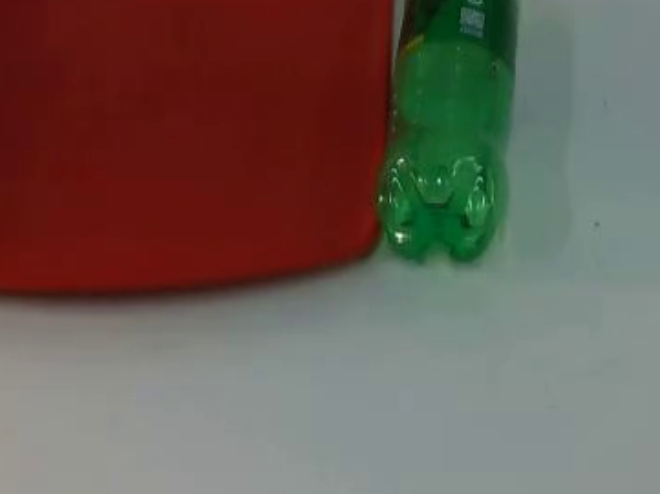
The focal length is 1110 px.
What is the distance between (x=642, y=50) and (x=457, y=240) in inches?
7.40

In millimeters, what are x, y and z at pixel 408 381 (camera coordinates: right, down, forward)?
(33, 57, 471)

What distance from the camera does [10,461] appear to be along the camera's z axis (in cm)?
46.8

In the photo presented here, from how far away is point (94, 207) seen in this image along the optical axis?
0.56 meters

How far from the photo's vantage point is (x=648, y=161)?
543mm

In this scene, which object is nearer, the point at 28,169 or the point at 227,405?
the point at 227,405

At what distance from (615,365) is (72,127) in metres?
0.31

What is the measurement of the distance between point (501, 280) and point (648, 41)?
0.19m

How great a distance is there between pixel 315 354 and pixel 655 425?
0.15 m

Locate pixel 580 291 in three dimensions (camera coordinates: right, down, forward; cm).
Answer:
(11.2, 2.0, 49.2)

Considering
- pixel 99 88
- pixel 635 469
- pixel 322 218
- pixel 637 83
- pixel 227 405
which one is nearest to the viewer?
pixel 635 469

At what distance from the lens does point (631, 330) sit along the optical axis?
0.47m

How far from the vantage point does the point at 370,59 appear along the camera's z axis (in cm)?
61.8

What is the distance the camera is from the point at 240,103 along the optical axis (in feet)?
1.99

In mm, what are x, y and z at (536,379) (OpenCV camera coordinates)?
(87, 56, 463)

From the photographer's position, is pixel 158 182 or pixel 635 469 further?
pixel 158 182

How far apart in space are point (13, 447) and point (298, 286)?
0.456 ft

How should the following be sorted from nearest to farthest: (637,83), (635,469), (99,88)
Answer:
(635,469) → (637,83) → (99,88)

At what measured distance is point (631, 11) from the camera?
0.62m

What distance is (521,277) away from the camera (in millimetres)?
502

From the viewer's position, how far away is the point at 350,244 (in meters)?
0.51

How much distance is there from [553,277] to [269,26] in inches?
9.63

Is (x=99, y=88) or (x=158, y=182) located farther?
(x=99, y=88)
